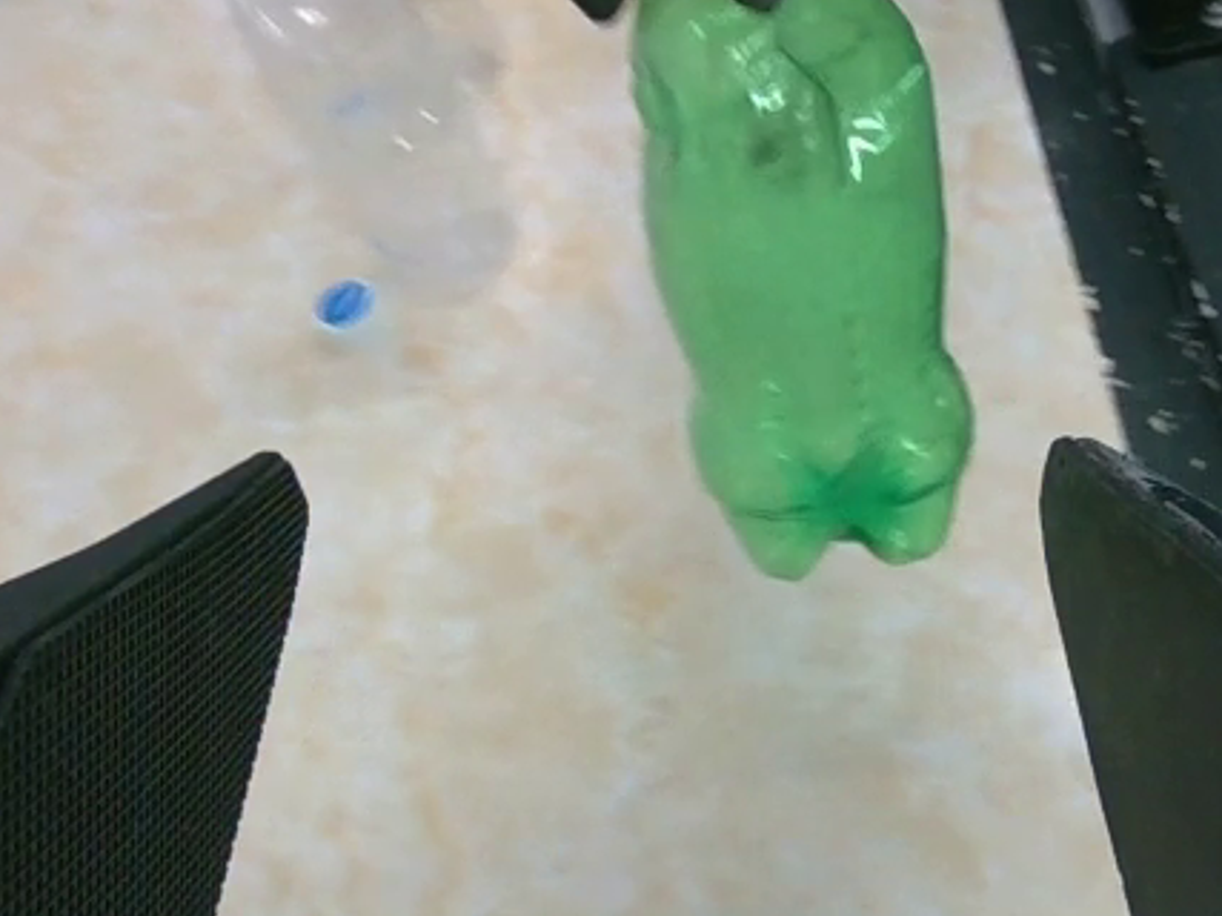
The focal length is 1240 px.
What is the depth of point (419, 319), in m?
0.557
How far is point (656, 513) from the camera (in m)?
0.464
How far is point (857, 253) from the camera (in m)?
0.221
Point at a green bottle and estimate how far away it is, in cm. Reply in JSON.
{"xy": [785, 95], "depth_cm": 20.9}
